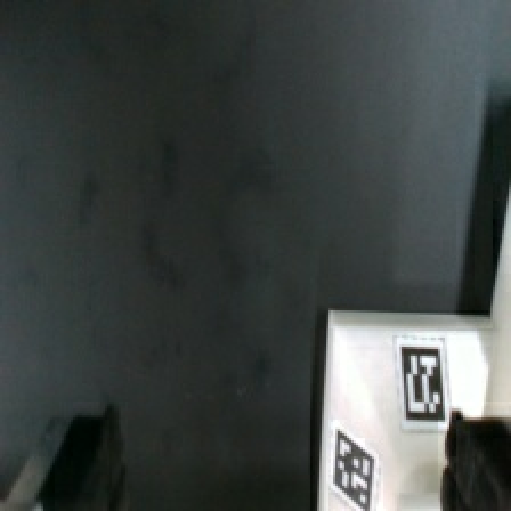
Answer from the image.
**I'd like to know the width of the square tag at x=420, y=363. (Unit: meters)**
roughly 0.024 meters

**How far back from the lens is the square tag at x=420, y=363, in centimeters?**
Looks like 17.8 centimeters.

